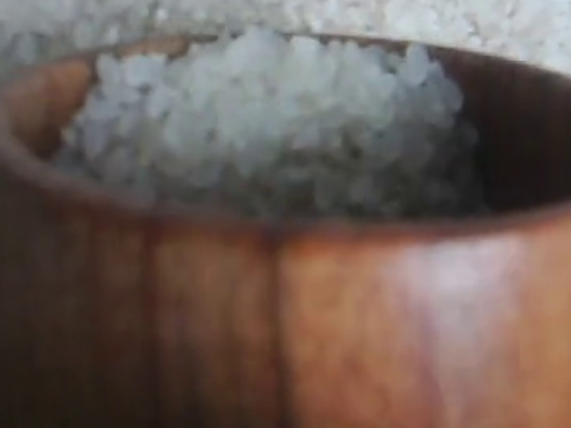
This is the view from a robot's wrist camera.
(1) Distance of the point at (336, 315) from the lens, in cm? Leave out the unit.
Solution: 6.3
(2) Judging from the image, how far is the point at (258, 422) from the point at (464, 253), in cm? Leave out the unit.
Solution: 2.1
(3) Judging from the image, how far is the point at (368, 409) from the point at (347, 339), in cm? Leave out the unit.
Solution: 0.6
(4) camera to the point at (386, 427) distance pls
Report lengths in cm. Leave out the unit.
Solution: 6.6
(5) Is distance camera to the point at (464, 253) smaller than 13 cm?
Solution: Yes.
(6) Give me the range from the camera to the point at (368, 409). Report lengths in cm. Leave out the unit.
Solution: 6.5
(7) How far would I have to move to get from the point at (386, 427) to the point at (336, 315) in a straight line, in cm? Leave out the unit.
Solution: 1.0
(8) Give me the depth of the point at (347, 339). Report lengths in cm. Leave out the unit.
Solution: 6.3
